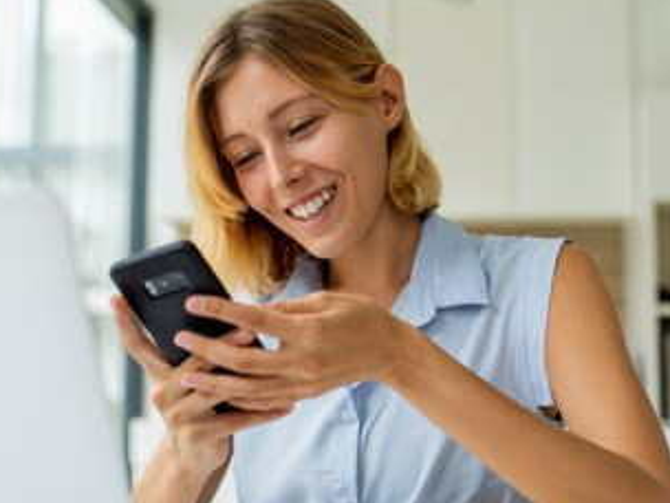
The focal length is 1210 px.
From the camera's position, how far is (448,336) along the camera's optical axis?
1.47 meters

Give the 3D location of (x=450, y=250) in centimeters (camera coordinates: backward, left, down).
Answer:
(-153, -15, 0)

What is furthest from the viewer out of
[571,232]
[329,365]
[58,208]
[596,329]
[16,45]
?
[571,232]

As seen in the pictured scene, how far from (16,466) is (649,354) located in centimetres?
390

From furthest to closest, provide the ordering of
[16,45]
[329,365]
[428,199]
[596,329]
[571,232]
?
1. [571,232]
2. [16,45]
3. [428,199]
4. [596,329]
5. [329,365]

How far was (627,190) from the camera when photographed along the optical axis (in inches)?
181

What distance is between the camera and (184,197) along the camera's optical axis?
465cm

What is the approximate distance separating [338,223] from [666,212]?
3557 mm

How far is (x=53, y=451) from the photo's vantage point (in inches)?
26.8

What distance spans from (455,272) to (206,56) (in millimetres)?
400

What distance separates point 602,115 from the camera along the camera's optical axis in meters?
4.65

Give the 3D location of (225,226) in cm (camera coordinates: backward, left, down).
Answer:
(-160, 14, -3)

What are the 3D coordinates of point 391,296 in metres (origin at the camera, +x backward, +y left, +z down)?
(-1.58, -0.07, 0.06)

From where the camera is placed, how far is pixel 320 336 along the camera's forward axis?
0.97 meters

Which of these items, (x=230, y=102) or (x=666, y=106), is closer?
(x=230, y=102)

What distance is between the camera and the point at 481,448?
1.10 metres

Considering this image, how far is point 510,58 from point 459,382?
3.78 m

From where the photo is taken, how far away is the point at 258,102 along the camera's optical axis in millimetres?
1390

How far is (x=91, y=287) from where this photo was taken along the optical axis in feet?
14.4

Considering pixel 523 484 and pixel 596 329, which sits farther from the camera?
pixel 596 329

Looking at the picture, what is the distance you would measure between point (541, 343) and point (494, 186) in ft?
10.7

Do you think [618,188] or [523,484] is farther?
[618,188]

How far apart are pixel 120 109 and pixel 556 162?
68.2 inches
